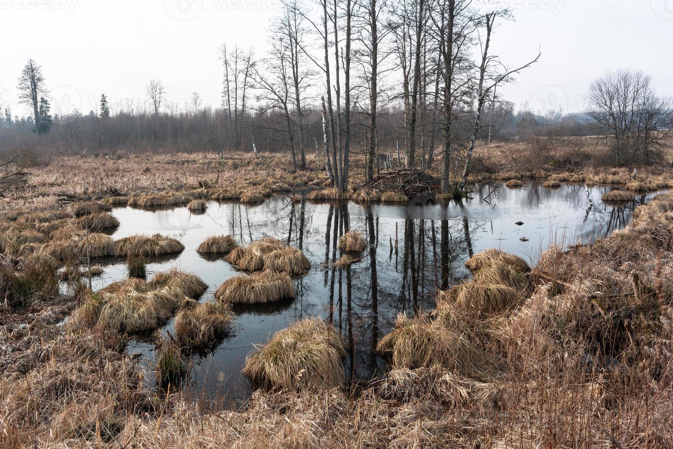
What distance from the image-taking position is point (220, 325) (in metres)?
6.40

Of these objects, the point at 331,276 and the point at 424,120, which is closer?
the point at 331,276

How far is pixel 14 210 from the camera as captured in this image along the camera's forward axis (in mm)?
15016

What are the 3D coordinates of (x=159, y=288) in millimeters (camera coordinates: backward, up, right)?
(-7496, -1225, -3379)

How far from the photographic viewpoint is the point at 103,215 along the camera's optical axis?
14.4m

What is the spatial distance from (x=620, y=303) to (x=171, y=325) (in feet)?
22.6

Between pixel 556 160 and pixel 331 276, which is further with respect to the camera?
pixel 556 160

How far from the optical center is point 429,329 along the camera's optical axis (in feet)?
17.8

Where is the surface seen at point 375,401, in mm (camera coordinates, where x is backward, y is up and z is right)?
(-4020, -1803, 395)

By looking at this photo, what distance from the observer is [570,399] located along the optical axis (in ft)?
9.93

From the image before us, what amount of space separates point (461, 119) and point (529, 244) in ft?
29.6

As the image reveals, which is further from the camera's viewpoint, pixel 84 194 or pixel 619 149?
pixel 619 149

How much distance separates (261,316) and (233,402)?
3043mm

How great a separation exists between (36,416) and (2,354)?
1.99 meters

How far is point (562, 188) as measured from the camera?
1023 inches

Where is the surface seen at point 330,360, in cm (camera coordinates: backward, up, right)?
(-501, -173, -8)

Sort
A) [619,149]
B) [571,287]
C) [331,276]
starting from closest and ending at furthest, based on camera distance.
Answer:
[571,287] → [331,276] → [619,149]

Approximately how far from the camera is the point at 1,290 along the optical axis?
6727mm

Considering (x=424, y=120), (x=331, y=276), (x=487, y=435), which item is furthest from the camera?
(x=424, y=120)

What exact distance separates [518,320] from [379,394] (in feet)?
7.49

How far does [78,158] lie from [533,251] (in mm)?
40517

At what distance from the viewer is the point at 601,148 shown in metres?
39.6

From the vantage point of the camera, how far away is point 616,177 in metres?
28.2
